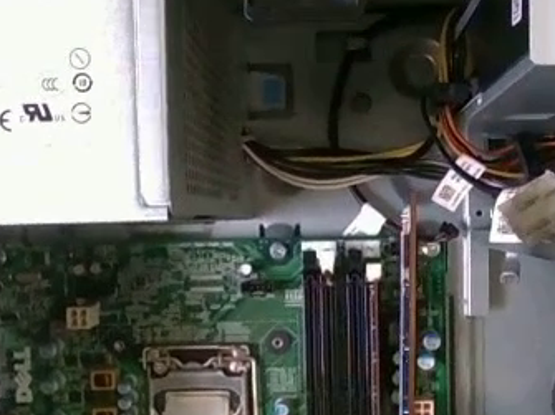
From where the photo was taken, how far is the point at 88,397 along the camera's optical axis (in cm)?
31.7

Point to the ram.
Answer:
(410, 328)

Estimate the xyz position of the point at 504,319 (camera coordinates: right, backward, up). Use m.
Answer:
(0.114, -0.315, -0.056)

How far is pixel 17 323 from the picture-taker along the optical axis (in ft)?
1.055

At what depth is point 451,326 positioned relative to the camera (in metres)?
0.311

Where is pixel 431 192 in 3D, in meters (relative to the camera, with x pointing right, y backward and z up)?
(0.075, -0.315, 0.007)

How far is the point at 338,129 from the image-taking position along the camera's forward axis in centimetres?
31.7

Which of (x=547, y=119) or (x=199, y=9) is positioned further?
(x=547, y=119)

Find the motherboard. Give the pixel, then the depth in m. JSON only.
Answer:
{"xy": [75, 344], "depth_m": 0.318}

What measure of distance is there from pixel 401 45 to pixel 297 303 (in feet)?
0.438

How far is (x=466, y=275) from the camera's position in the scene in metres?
0.309

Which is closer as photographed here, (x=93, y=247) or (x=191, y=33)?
(x=191, y=33)

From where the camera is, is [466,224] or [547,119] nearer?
[547,119]

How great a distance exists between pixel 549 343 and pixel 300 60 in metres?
0.187

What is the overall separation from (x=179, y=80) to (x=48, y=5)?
36mm

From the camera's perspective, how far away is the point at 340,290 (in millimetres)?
299

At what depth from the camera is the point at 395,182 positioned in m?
0.316

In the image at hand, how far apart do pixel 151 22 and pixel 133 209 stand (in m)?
0.047

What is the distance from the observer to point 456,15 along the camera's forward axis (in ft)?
0.908
